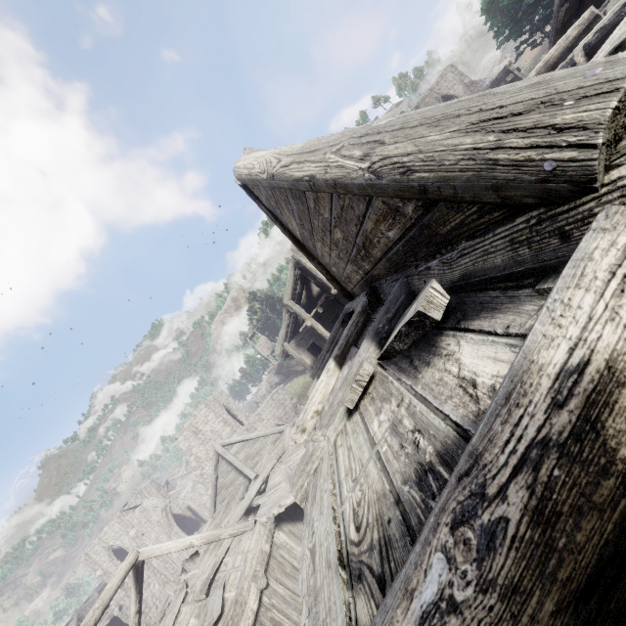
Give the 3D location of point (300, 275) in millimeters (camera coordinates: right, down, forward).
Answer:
(-867, -2671, 22203)

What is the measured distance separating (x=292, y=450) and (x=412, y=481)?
1713 centimetres

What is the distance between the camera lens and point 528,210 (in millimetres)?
1236

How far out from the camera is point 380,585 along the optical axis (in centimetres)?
120

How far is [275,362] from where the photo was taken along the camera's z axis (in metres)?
70.8

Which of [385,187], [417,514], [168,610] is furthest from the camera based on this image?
[168,610]

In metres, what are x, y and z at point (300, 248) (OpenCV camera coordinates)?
(-0.27, -1.43, 6.97)

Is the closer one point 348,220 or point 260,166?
point 348,220

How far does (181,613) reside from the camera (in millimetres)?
9914

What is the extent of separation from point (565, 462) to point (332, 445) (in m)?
2.42

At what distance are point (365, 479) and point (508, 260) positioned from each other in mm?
1400

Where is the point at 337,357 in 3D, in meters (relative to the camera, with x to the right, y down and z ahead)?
(0.38, 0.69, 4.82)

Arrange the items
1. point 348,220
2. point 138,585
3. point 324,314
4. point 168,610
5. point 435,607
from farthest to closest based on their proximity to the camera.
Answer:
point 324,314, point 138,585, point 168,610, point 348,220, point 435,607

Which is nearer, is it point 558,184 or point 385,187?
point 558,184

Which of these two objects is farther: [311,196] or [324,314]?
[324,314]

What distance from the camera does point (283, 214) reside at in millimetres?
5340

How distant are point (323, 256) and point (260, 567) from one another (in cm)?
1131

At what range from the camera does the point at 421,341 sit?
2166 millimetres

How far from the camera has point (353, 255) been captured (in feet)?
13.9

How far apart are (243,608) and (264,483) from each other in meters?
8.05

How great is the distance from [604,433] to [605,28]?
20.6ft

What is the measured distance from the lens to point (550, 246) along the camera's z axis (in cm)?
115

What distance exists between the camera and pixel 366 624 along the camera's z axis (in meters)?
1.15
